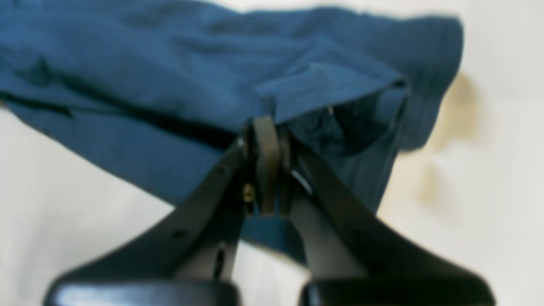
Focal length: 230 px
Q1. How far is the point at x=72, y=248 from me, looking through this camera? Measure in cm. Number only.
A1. 16.1

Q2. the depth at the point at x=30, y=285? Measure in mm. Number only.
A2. 157

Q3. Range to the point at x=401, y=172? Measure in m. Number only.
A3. 0.142

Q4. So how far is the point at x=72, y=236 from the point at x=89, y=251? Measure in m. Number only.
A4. 0.019

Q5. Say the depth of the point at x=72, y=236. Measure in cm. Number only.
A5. 16.4

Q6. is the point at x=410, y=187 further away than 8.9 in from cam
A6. no

